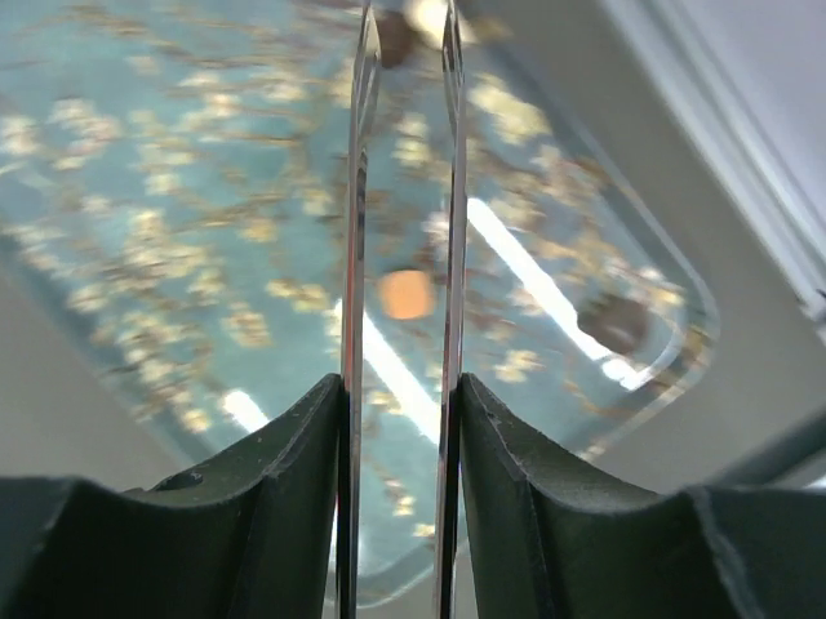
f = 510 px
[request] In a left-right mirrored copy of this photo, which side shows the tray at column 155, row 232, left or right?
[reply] right
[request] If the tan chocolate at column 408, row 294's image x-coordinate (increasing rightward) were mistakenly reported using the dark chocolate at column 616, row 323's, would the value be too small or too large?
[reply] too large
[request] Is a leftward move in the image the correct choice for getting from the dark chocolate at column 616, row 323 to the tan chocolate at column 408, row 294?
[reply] yes
